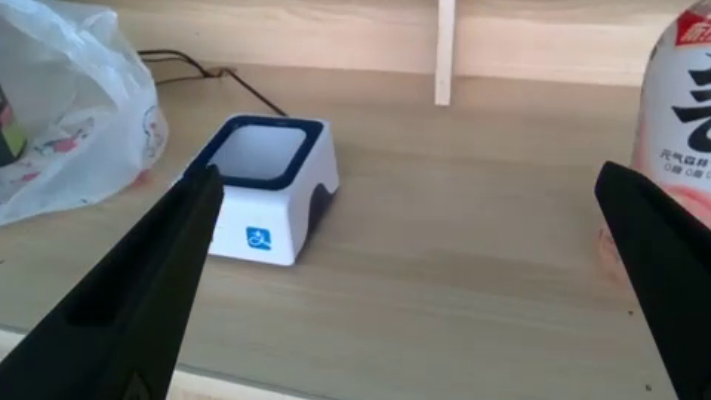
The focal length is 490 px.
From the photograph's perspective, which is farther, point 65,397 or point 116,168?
point 116,168

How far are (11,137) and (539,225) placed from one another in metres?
0.525

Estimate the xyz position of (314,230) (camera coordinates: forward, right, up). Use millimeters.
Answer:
(388, -31, -24)

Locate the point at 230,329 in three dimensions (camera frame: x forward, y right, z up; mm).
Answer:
(312, -79, -82)

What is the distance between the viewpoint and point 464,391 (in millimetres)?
264

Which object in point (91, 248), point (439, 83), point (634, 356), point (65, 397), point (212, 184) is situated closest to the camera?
point (65, 397)

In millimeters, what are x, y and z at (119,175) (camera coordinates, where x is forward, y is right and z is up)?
(446, -211, 22)

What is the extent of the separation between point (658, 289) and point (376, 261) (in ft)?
0.879

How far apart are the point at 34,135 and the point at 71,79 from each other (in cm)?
8.5

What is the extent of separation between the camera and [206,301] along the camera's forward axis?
334 mm

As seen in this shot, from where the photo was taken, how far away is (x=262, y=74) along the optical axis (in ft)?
2.258

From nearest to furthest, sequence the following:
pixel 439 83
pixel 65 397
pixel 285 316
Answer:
pixel 65 397 < pixel 285 316 < pixel 439 83

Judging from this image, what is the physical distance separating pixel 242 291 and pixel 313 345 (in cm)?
7.1

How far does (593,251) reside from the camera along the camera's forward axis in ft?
1.138

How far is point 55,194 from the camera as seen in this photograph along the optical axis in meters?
0.420

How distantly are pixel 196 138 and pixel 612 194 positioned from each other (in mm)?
495

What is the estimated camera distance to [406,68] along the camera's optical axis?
0.653m

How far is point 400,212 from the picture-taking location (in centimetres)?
40.0

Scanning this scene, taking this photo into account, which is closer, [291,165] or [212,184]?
[212,184]

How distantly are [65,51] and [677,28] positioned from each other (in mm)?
587

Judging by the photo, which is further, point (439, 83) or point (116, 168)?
point (439, 83)

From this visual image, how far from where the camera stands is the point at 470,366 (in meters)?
0.276

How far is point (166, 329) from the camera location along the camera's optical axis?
0.089 meters
